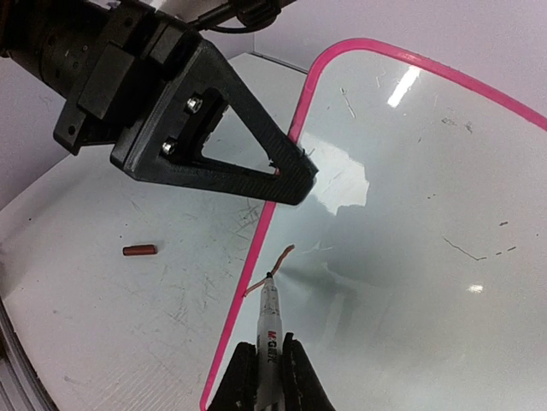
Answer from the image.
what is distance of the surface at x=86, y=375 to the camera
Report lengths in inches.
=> 9.5 in
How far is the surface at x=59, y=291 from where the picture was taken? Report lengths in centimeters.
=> 29.7 cm
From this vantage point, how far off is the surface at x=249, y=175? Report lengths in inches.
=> 5.2 in
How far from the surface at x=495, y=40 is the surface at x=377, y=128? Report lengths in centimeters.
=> 46.6 cm
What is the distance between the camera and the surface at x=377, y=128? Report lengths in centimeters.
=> 12.2 cm
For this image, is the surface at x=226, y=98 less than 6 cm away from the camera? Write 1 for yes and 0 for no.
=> 0
